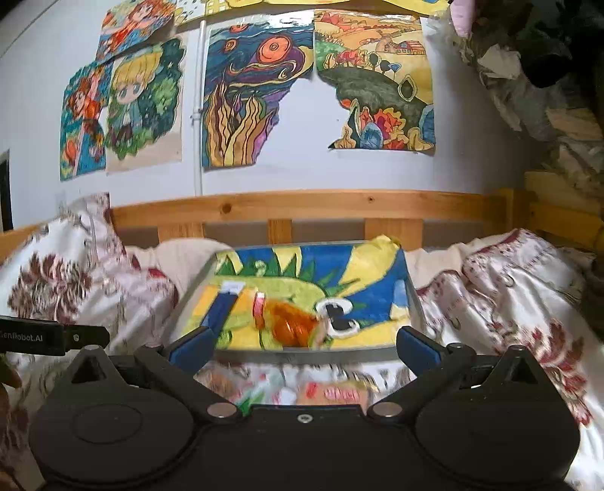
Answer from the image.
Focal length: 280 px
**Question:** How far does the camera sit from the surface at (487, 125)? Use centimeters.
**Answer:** 50.6

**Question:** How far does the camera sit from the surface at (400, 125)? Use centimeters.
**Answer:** 53.9

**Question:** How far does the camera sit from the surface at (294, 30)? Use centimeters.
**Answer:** 49.3

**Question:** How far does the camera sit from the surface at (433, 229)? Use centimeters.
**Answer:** 53.2

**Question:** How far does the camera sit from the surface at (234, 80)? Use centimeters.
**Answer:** 53.5

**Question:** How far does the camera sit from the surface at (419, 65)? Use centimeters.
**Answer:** 48.8

